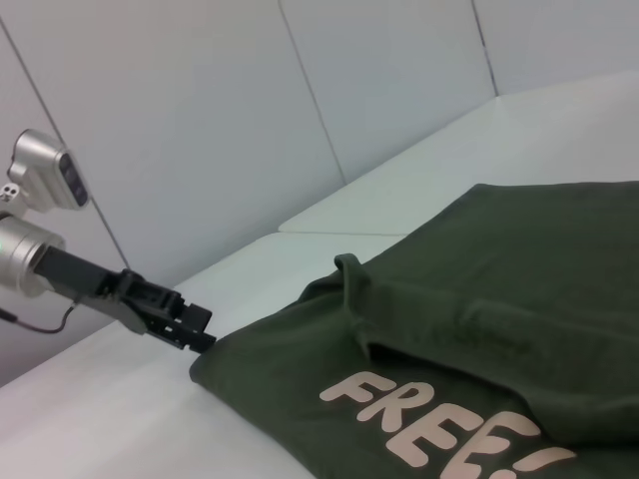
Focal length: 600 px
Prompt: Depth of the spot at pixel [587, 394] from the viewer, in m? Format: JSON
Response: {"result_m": 0.332}

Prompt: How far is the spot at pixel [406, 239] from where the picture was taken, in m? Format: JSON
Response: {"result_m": 0.675}

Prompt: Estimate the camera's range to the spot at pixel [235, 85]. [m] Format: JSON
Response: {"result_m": 0.962}

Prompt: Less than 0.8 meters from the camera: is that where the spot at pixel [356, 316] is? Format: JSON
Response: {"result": true}

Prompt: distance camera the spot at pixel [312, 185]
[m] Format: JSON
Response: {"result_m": 1.056}

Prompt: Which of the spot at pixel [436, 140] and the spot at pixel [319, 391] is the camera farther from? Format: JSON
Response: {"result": "spot at pixel [436, 140]"}

